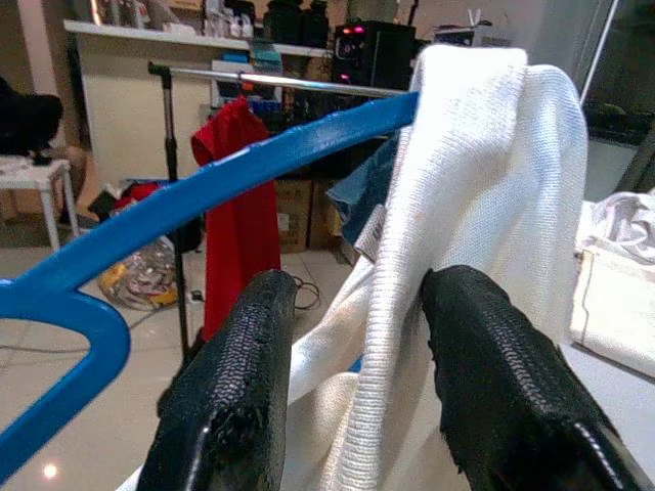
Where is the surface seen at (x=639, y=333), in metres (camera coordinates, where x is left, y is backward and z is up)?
(-0.311, -0.412, -0.094)

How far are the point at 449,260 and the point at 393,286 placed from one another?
0.023 metres

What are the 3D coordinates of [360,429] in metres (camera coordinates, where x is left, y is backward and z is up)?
(-0.007, -0.084, -0.039)

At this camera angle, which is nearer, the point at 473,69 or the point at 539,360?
the point at 539,360

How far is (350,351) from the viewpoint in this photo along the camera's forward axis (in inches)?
4.35

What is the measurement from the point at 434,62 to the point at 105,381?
0.135 m

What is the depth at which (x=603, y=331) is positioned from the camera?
1.327 ft

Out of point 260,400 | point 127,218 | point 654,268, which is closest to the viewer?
point 260,400

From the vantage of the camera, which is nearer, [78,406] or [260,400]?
[260,400]

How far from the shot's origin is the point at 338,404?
0.339 ft

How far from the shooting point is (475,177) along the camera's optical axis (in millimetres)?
101

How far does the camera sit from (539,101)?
0.115 meters

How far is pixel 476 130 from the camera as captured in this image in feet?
0.323

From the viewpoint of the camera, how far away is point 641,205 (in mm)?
610

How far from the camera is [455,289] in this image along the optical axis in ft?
0.268

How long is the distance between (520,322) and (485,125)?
0.051 metres

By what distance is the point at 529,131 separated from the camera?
11.3cm

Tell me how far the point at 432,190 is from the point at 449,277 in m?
0.021

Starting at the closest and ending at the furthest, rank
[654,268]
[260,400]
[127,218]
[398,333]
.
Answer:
[260,400] → [398,333] → [127,218] → [654,268]

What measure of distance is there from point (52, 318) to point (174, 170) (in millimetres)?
973

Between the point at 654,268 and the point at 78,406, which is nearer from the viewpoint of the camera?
the point at 78,406

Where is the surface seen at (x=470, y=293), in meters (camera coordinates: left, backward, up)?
(-0.027, -0.079, -0.010)
